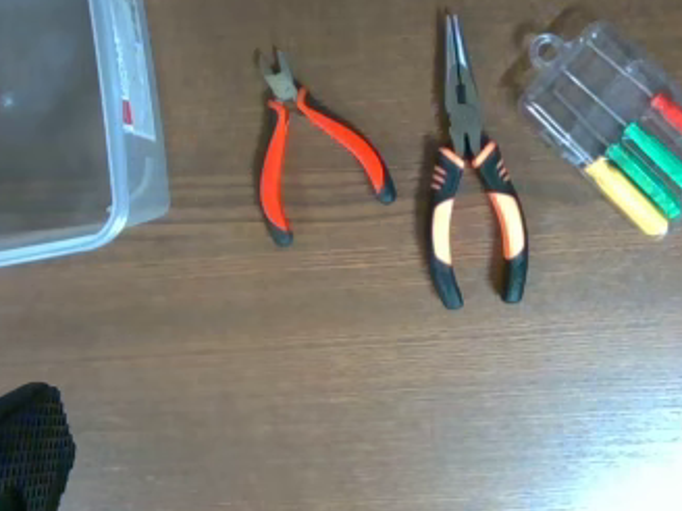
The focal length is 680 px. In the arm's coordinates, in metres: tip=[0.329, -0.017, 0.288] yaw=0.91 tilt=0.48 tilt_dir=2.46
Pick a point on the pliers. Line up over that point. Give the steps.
Pliers: at (287, 94)
Where the gripper would land: (387, 259)
Error right in the image ≈ -0.059 m
Error up in the image ≈ 0.095 m
Image right, in the arm's axes = (cos(yaw), sin(yaw)) = (cos(0.91), sin(0.91)) = (0.614, 0.790)
Image up, in the arm's axes = (-sin(yaw), cos(yaw)) = (-0.790, 0.614)
Move = error right × image right + error up × image up = -0.059 × (0.614, 0.790) + 0.095 × (-0.790, 0.614) = (-0.111, 0.012) m
Target = tip + move = (0.329, -0.017) + (-0.111, 0.012) = (0.218, -0.005) m
Distance to move = √((-0.111)² + 0.012²) = 0.112 m
Lined up already (within 0.02 m)? 0.112 ≥ 0.02, so no
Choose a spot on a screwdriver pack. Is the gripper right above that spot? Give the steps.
Screwdriver pack: at (608, 111)
Where the gripper would land: (387, 259)
Error right in the image ≈ 0.128 m
Error up in the image ≈ 0.087 m
Image right, in the arm's axes = (cos(yaw), sin(yaw)) = (cos(0.91), sin(0.91)) = (0.614, 0.790)
Image up, in the arm's axes = (-sin(yaw), cos(yaw)) = (-0.790, 0.614)
Move = error right × image right + error up × image up = 0.128 × (0.614, 0.790) + 0.087 × (-0.790, 0.614) = (0.010, 0.155) m
Target = tip + move = (0.329, -0.017) + (0.010, 0.155) = (0.339, 0.138) m
Distance to move = √(0.010² + 0.155²) = 0.155 m
Lined up (within 0.02 m)? 0.155 ≥ 0.02, so no
